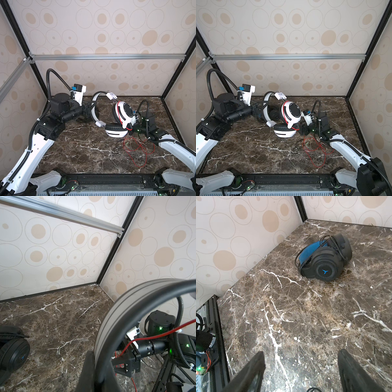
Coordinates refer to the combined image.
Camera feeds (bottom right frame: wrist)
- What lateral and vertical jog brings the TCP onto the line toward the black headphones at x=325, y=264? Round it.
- It needs 7 centimetres to the right and 1 centimetre up.
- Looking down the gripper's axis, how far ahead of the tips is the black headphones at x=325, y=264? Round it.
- The black headphones at x=325, y=264 is 25 centimetres ahead.
